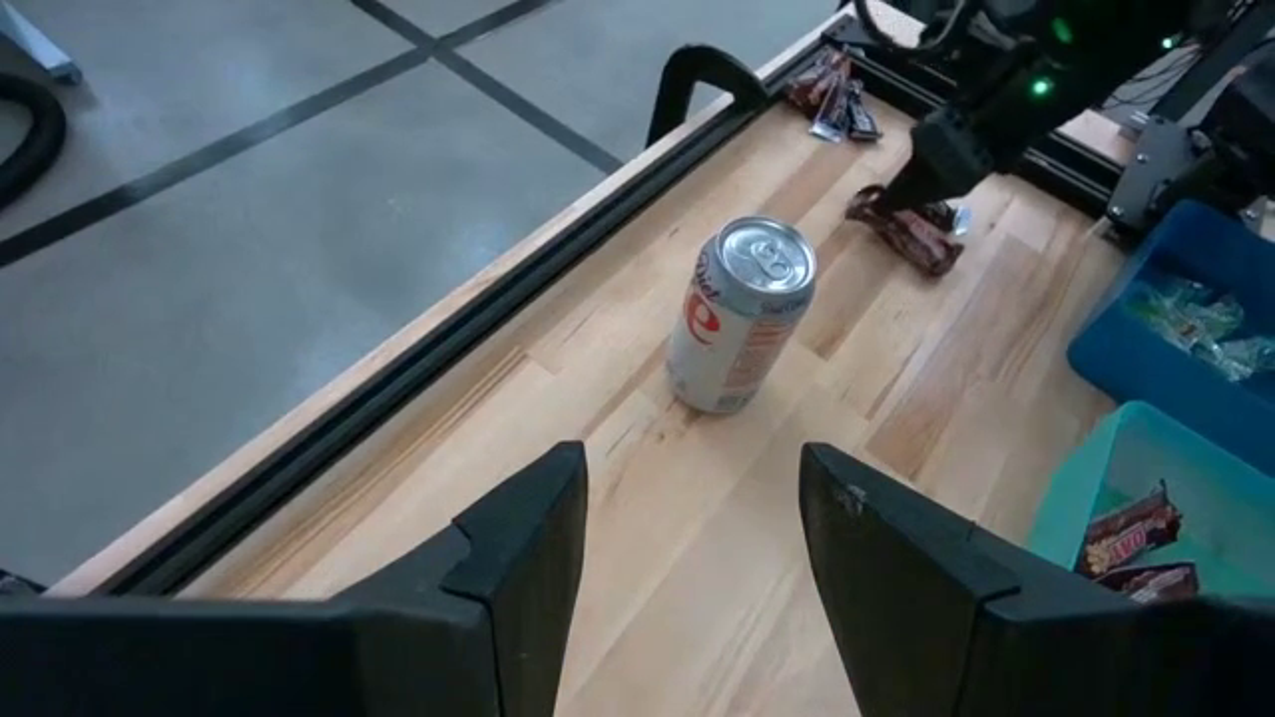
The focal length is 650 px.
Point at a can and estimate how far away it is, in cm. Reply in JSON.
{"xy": [742, 315], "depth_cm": 33.7}
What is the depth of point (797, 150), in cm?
59.0
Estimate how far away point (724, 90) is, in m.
0.586
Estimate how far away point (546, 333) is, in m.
0.439
